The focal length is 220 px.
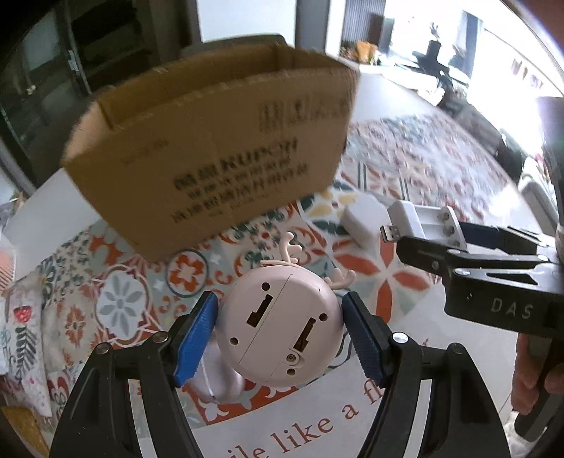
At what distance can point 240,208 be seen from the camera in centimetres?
20.5

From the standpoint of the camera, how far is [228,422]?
13.8 cm

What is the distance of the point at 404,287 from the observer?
7.90 inches

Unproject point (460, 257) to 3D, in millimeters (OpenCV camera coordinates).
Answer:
(85, 9, 76)

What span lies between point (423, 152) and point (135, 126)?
433 mm

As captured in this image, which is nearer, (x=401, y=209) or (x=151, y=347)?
(x=151, y=347)

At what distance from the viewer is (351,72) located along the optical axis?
123 millimetres

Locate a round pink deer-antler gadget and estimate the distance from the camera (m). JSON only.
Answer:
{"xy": [282, 324], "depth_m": 0.099}

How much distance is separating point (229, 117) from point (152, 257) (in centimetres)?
15.7

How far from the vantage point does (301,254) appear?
21.9 centimetres

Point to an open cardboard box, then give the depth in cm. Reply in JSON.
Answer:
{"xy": [219, 148], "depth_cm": 13.5}

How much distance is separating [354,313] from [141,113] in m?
0.283

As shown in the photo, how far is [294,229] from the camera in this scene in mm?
232

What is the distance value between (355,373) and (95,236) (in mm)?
359

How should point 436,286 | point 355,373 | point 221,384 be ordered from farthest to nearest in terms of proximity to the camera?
point 436,286 > point 355,373 > point 221,384

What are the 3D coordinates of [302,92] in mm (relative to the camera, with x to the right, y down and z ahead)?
(16, -102, 124)

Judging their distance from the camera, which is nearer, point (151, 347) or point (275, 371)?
point (151, 347)

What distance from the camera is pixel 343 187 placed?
0.863 ft

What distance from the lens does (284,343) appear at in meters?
0.098
